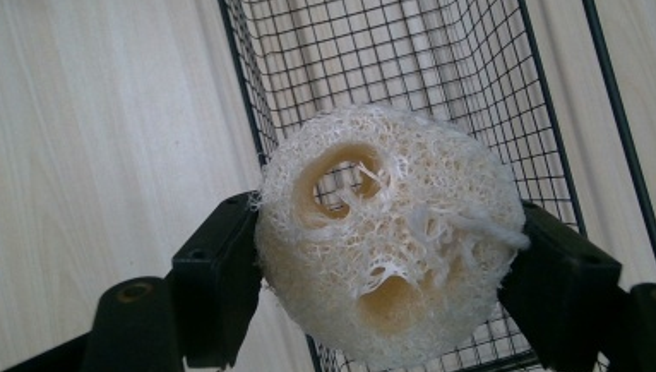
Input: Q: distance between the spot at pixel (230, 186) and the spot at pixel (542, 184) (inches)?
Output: 8.6 inches
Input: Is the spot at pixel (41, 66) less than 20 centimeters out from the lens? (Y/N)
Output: N
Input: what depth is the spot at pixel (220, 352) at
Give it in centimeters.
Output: 7.0 centimeters
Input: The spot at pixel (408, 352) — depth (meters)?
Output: 0.072 meters
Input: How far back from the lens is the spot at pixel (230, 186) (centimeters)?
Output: 26.4 centimeters
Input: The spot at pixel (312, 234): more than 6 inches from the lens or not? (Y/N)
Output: N
